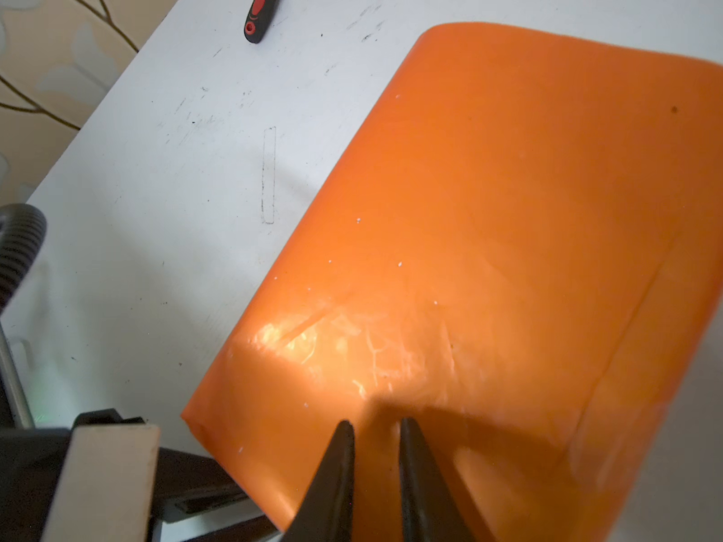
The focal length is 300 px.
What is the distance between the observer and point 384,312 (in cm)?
10.5

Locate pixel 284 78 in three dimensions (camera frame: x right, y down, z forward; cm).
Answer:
(-7.0, -16.7, 28.1)

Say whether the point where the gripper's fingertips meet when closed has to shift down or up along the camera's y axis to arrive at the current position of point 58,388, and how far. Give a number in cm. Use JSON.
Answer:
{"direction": "down", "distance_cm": 4.8}

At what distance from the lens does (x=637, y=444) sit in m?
0.075

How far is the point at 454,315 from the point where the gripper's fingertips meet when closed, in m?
0.044

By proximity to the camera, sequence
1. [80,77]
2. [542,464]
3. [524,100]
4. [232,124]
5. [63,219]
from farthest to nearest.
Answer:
[80,77] → [63,219] → [232,124] → [524,100] → [542,464]

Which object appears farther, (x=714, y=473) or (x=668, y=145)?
(x=714, y=473)

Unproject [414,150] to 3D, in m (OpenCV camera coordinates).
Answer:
(0.021, -0.044, 0.117)

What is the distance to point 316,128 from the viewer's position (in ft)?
0.819

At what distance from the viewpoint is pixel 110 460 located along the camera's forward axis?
9.0 centimetres

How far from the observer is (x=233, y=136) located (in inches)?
11.21

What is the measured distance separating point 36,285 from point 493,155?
1.508ft

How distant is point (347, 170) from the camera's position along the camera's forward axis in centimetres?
12.9

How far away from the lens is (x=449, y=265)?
0.327 feet

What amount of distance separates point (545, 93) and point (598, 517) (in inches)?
4.74

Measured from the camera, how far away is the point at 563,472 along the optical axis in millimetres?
77

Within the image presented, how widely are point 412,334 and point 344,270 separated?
3.4 cm

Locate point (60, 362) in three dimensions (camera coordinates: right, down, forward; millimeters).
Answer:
(-272, 77, 292)

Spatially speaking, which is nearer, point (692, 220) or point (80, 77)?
point (692, 220)

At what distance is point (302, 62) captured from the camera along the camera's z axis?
27.8cm

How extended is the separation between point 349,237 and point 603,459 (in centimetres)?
9.8

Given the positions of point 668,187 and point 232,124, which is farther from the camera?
point 232,124

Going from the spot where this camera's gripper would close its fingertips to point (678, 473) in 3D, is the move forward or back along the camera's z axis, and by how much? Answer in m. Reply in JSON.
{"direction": "forward", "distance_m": 0.027}

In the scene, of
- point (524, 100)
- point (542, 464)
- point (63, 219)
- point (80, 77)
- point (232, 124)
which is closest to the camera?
point (542, 464)

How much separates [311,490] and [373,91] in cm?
24.7

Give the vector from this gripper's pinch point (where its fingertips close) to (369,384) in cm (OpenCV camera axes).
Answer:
(-0.1, -1.3, 0.6)

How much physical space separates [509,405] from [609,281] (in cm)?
4.3
